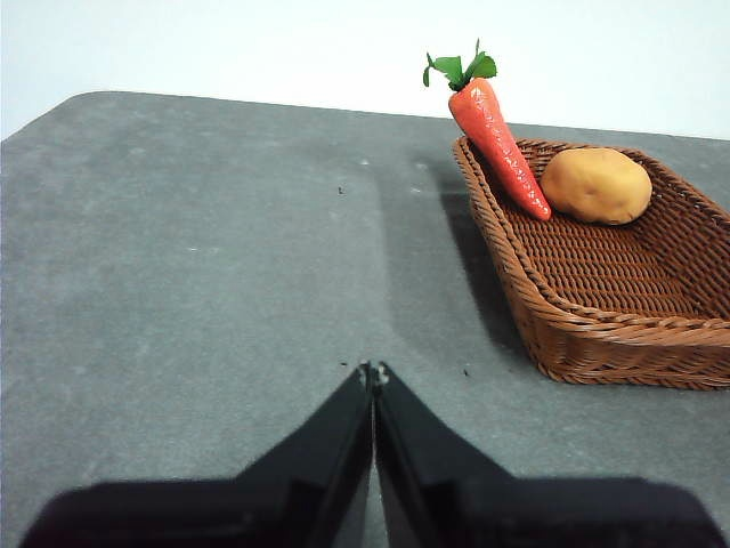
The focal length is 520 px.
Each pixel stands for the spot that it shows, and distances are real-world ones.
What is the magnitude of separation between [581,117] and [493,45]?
181 millimetres

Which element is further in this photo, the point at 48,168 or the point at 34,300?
the point at 48,168

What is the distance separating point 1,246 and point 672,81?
845mm

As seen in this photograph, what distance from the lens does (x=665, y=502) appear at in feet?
0.176

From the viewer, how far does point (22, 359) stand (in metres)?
0.279

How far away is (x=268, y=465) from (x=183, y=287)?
288 millimetres

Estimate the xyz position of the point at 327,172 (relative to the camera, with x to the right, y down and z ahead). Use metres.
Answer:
(-0.047, -0.106, 0.537)

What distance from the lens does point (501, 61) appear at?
2.380 ft

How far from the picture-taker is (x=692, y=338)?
256 mm

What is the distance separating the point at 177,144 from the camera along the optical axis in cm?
55.8

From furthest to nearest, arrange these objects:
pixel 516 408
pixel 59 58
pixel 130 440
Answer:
pixel 59 58, pixel 516 408, pixel 130 440

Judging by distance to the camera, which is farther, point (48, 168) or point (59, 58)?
point (59, 58)

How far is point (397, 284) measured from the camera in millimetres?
379

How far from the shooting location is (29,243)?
370 mm

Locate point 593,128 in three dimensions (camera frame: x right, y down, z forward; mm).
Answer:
(335, -223, 794)

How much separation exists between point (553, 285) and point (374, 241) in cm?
14.4

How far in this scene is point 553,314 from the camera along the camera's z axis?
10.31 inches
